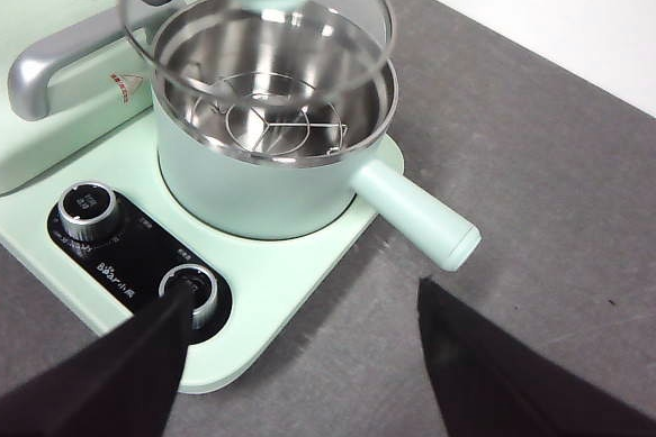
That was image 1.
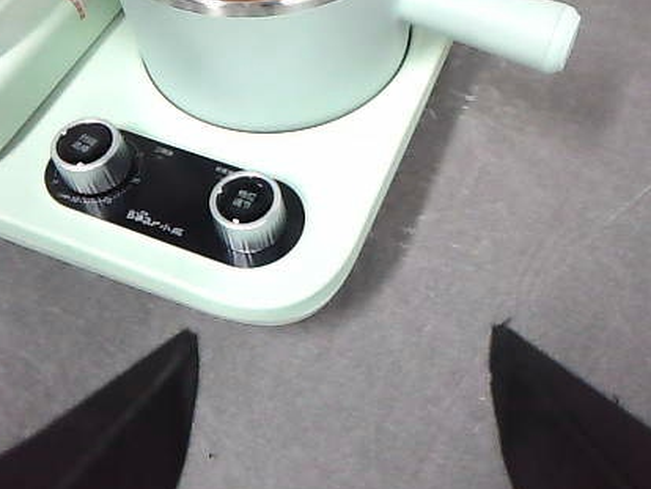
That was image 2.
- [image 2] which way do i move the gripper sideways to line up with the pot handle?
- right
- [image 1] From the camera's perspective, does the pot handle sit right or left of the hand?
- right
